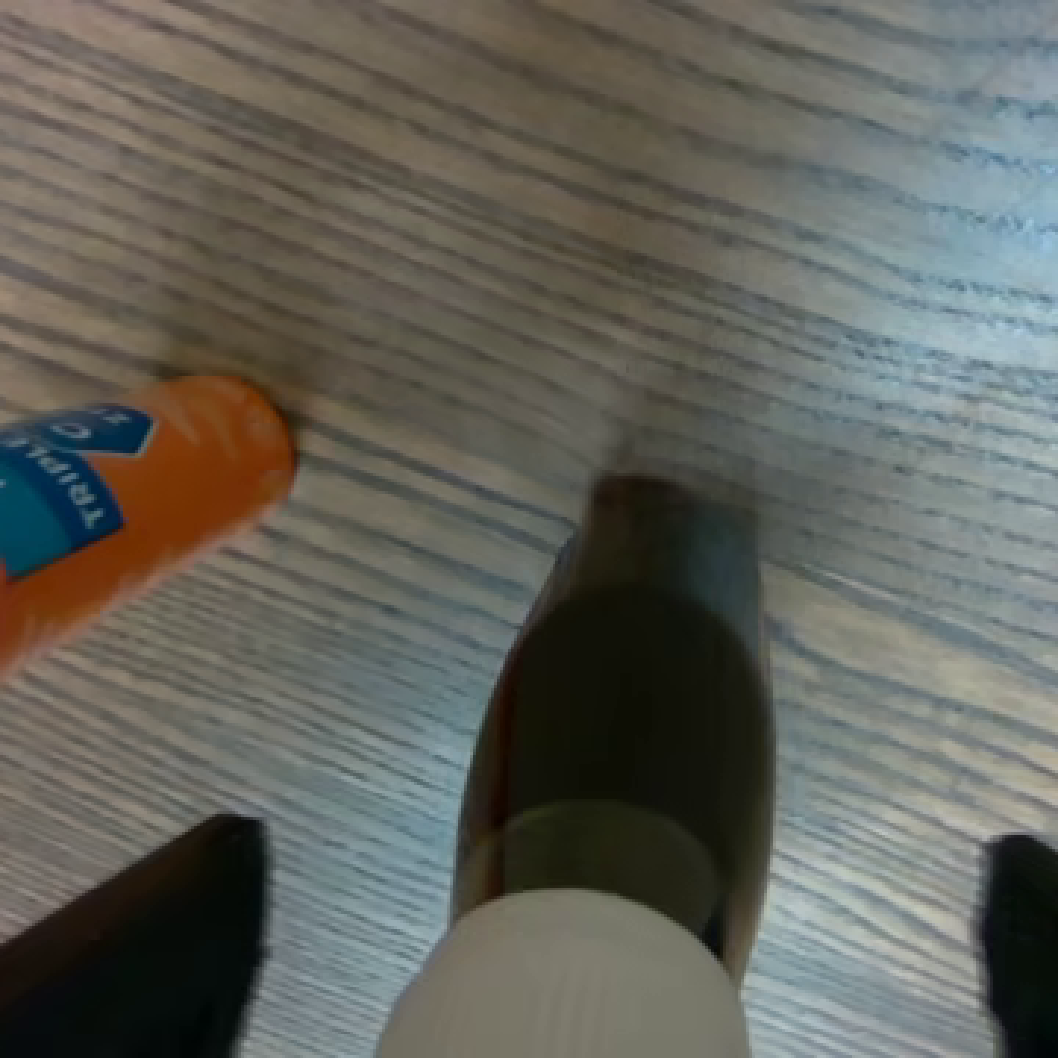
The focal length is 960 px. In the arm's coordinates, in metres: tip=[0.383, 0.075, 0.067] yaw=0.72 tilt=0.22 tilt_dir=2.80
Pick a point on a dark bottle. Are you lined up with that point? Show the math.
Dark bottle: at (621, 780)
Where the gripper would land: (663, 616)
Error right in the picture ≈ 0.001 m
Error up in the picture ≈ 0.012 m (measured in the arm's xy plane; from this camera angle, the point appears below the landing spot)
Picture right, in the arm's axes = (cos(yaw), sin(yaw)) = (cos(0.72), sin(0.72)) = (0.752, 0.659)
Picture up, in the arm's axes = (-sin(yaw), cos(yaw)) = (-0.659, 0.752)
Move = error right · picture right + error up · picture up = 0.001 · (0.752, 0.659) + 0.012 · (-0.659, 0.752) = (-0.007, 0.010) m
New position = tip + move = (0.383, 0.075) + (-0.007, 0.010) = (0.376, 0.085) m
Distance to move = √((-0.007)² + 0.010²) = 0.012 m
Lined up (within 0.02 m)? 0.012 < 0.02, so yes
